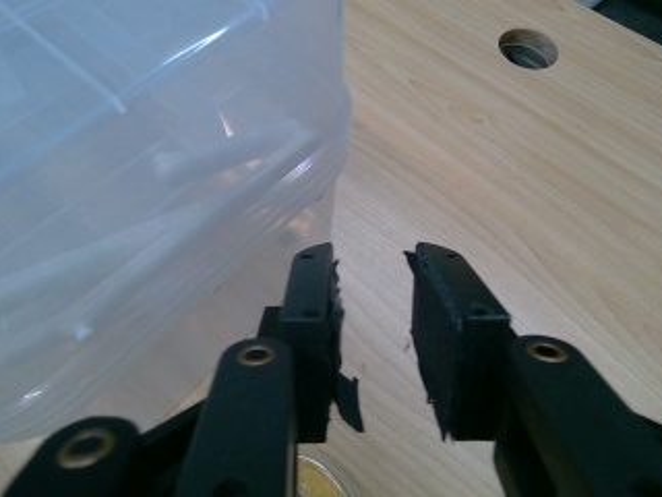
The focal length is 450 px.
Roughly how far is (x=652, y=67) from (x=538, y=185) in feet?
0.571

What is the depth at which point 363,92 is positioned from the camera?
344 millimetres

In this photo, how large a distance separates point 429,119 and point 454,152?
0.112 ft

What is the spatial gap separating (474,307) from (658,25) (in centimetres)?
181.3

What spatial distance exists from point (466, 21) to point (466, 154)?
146 mm

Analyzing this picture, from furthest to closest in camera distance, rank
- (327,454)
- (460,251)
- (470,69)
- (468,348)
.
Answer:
(470,69) → (460,251) → (327,454) → (468,348)

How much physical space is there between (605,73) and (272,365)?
16.13 inches

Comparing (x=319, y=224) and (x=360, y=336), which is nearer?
(x=360, y=336)

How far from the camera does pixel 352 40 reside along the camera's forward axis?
14.57 inches

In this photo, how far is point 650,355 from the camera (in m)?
0.256

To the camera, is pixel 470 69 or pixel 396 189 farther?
pixel 470 69

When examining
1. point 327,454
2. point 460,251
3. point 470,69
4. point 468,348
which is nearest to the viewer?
point 468,348

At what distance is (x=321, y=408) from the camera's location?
79 mm

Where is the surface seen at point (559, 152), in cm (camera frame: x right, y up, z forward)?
(16.6, 7.0, 32.3)

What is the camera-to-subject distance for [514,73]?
0.358 meters

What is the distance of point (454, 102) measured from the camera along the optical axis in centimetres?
34.2

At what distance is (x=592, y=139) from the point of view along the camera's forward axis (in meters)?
0.330

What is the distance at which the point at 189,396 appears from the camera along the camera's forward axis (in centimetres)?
23.8

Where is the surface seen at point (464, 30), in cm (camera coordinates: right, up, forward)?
(11.4, 18.6, 38.1)

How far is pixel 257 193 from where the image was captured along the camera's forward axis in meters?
0.173

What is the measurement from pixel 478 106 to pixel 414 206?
10.8 cm

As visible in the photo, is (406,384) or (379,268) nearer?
(406,384)

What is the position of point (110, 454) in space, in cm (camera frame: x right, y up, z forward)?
(-2.6, -2.5, 5.4)
